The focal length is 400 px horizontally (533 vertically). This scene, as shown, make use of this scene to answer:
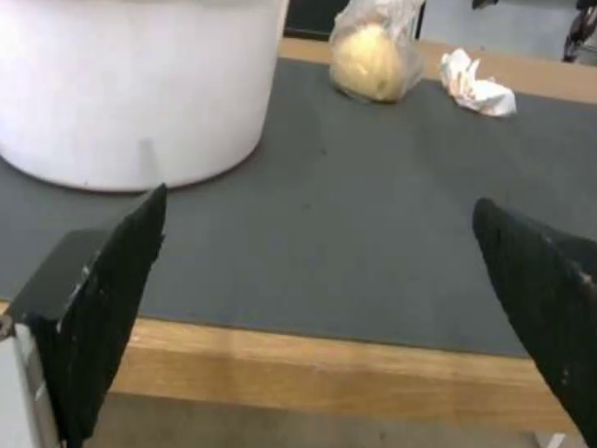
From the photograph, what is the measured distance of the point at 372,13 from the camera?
389mm

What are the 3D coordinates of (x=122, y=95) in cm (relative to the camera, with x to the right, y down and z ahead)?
(-9.1, -5.0, 20.4)

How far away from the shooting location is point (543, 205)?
11.64 inches

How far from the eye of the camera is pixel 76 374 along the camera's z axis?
79 millimetres

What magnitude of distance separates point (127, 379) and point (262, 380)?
56 millimetres

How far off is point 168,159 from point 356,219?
0.116 metres

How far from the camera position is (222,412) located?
1.104 m

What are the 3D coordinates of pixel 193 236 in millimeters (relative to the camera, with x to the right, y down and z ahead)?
(-56, 5, 215)

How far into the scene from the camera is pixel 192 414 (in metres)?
1.090

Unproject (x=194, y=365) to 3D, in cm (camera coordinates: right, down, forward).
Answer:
(-4.3, 4.3, 16.3)

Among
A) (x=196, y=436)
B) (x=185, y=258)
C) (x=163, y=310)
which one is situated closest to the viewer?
(x=163, y=310)

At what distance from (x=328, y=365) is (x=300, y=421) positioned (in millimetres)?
1019

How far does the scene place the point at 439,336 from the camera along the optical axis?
0.186 meters

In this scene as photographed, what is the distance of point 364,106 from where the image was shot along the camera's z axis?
41.5 centimetres

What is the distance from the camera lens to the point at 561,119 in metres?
0.458

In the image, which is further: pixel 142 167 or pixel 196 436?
pixel 196 436

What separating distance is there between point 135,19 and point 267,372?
138mm

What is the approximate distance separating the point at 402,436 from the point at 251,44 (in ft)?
3.557

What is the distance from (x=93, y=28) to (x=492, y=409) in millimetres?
223

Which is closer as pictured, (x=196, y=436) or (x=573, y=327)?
(x=573, y=327)

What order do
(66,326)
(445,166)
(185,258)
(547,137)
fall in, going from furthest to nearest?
(547,137) → (445,166) → (185,258) → (66,326)

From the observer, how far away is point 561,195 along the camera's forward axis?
1.027 feet

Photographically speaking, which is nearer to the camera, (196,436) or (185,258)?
(185,258)
